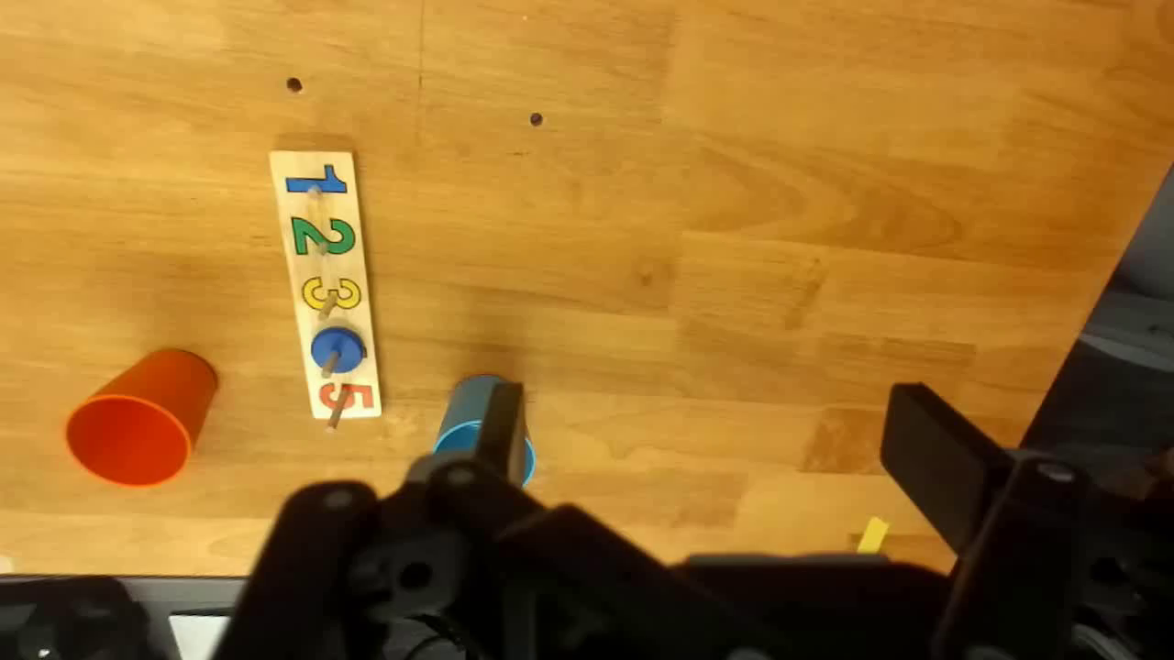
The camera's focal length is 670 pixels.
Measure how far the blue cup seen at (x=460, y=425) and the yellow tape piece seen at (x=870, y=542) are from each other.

46.5 cm

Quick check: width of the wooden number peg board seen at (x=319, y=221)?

5.7 cm

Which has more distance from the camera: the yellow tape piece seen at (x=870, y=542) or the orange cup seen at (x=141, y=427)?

the yellow tape piece

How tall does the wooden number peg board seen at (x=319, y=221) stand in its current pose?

2.6 cm

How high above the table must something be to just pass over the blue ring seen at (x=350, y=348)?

1.8 cm

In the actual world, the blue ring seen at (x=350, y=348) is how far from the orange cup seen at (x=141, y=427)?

16.2 cm

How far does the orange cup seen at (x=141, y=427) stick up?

8.9 cm

